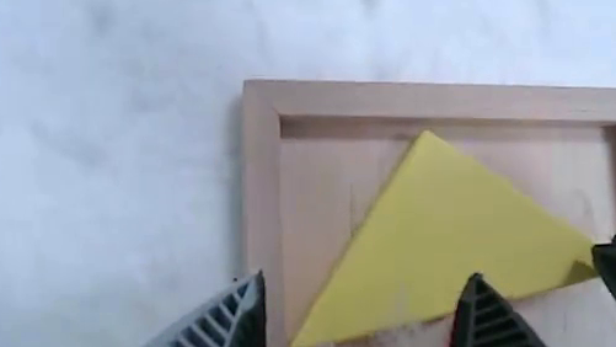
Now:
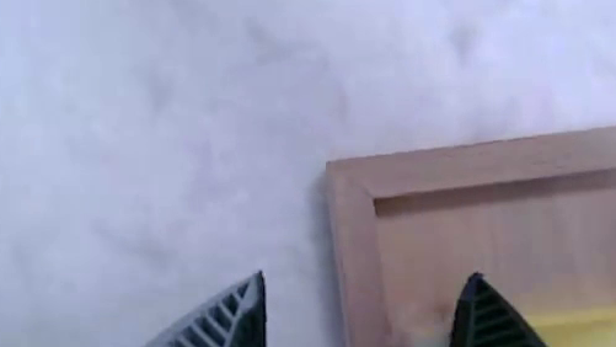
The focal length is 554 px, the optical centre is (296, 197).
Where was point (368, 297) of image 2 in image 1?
[274, 201]
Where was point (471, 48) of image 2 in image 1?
[374, 0]
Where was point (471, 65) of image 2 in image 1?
[373, 14]
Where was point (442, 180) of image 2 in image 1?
[343, 106]
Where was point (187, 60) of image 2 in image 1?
out of view
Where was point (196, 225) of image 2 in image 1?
[122, 131]
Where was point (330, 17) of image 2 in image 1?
out of view
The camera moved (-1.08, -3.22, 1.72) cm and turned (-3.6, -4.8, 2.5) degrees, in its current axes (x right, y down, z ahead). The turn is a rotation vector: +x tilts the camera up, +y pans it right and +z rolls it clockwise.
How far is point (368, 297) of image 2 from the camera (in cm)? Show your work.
Match in image 1: (274, 201)
Lens distortion: small
With the camera's turn undone = (274, 201) rotated by (3.6, 4.8, -2.5) degrees = (320, 166)
Disparity in y = 166 - 297 = -131 px
Pixels from centre = 166 - 197 = -31 px
Depth = (focal length × move down - pixels from centre × move ahead) / disparity = (554 × (-3.22) - (-31) × 1.72) / (-131) = (-1783.88 - (-53.32)) / (-131) = -1730.56 / (-131) = 13.2 cm
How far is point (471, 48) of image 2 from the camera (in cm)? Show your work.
Match in image 1: (374, 0)
Lens distortion: small
With the camera's turn undone = (374, 0) rotated by (3.6, 4.8, -2.5) degrees = (415, -48)
Disparity in y = -48 - 48 = -96 px
Pixels from centre = -48 - 197 = -245 px
Depth = (focal length × move down - pixels from centre × move ahead) / disparity = (554 × (-3.22) - (-245) × 1.72) / (-96) = (-1783.88 - (-421.4)) / (-96) = -1362.48 / (-96) = 14.2 cm
